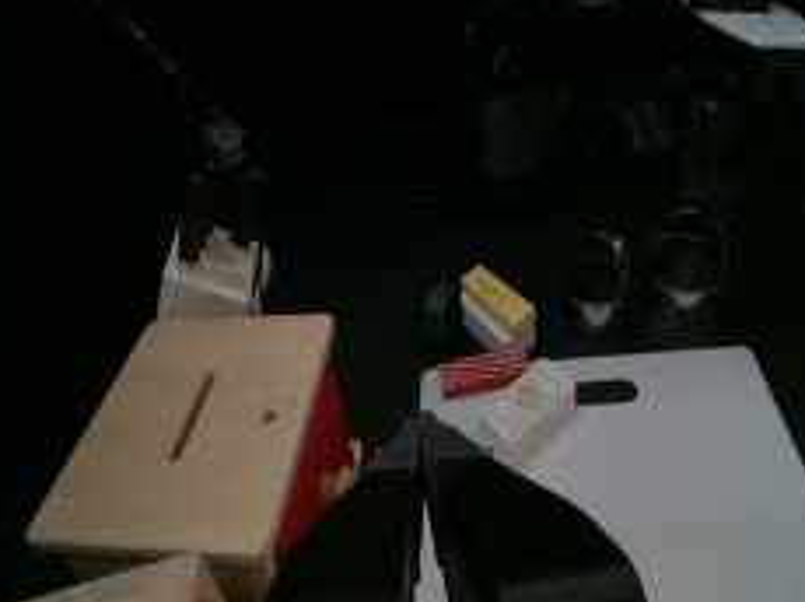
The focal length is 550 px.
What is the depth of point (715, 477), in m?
0.384
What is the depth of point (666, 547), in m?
0.360
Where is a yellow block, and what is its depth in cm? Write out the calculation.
Location: (491, 299)
Edges: (463, 309), (533, 309)
Apparent size = 533 − 463 = 70 px
Actual size ≈ 6.2 cm
Distance = focal length × actual size ÷ apparent size = 550 × 6.2 ÷ 70 = 48.7 cm
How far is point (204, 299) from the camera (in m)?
0.406
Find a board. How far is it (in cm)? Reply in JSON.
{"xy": [659, 502], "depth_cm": 38.0}
